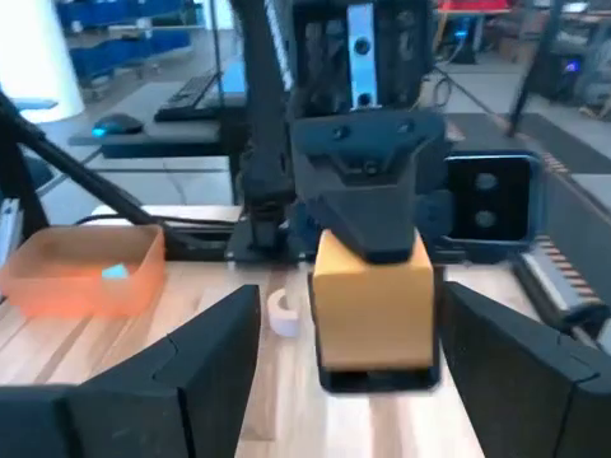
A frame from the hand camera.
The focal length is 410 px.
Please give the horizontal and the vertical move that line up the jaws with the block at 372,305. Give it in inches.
right by 0.2 inches, then down by 0.0 inches
